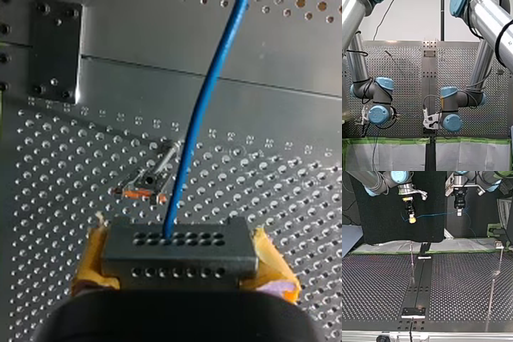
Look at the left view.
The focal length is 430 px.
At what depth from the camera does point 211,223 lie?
47.8 cm

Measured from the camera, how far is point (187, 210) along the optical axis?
1.568 ft

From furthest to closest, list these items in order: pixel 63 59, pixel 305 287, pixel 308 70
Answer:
pixel 305 287 > pixel 63 59 > pixel 308 70

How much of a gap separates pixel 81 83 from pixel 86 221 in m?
0.158

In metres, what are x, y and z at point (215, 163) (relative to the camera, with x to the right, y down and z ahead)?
(0.048, -0.008, 0.460)

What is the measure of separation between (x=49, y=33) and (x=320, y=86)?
0.278 metres

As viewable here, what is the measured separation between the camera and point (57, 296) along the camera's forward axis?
53.3cm

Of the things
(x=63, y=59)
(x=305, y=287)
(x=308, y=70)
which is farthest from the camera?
(x=305, y=287)

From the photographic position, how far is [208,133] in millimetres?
453

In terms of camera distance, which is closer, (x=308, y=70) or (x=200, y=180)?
(x=308, y=70)

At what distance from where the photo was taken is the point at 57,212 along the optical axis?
1.649 feet

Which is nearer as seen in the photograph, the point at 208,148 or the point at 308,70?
the point at 308,70

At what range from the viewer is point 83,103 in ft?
1.523

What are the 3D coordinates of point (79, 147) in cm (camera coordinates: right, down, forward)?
(-10.2, -2.6, 47.8)

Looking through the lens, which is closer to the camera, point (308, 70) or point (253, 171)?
point (308, 70)

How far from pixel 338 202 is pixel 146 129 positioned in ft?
0.717

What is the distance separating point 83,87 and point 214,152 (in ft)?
0.512

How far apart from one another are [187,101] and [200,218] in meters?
0.130

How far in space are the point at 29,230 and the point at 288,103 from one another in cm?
33.0

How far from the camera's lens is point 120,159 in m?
0.474

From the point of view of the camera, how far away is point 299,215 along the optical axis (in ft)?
1.518

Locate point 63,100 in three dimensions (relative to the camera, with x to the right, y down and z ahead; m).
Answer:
(-0.114, -0.075, 0.460)

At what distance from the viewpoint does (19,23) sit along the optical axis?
0.451m
